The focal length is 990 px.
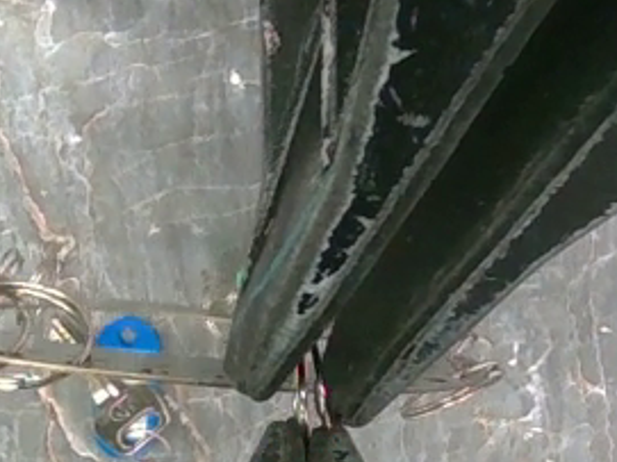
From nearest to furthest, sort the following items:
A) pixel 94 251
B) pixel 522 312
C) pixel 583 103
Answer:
1. pixel 583 103
2. pixel 94 251
3. pixel 522 312

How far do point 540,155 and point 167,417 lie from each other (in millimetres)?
260

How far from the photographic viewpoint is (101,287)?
33.3cm

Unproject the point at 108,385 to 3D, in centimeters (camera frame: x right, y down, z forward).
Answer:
(-6.8, 5.3, 33.2)

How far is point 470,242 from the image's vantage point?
110 millimetres

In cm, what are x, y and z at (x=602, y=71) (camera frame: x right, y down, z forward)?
(2.8, -1.5, 9.5)

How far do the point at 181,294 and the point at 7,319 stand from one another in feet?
0.19

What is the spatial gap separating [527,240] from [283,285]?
0.03m

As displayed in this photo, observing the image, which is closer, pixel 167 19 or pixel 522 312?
pixel 167 19

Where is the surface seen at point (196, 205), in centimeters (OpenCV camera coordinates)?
(-3.8, -0.8, 34.3)

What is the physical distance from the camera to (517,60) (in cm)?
10.1

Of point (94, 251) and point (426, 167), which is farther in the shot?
point (94, 251)

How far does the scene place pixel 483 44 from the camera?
9.4cm

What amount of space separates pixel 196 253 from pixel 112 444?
7.2cm

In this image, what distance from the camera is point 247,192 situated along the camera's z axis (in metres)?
0.35

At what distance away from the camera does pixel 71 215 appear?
33.0cm

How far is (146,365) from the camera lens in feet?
1.11

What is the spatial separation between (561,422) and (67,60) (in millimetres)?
233

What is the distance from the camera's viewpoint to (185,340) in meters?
0.34

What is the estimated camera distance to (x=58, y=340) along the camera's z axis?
329 millimetres

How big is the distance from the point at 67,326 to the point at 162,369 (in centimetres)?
3.6

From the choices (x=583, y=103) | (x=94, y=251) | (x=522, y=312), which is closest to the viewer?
(x=583, y=103)

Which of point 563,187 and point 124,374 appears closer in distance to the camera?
point 563,187
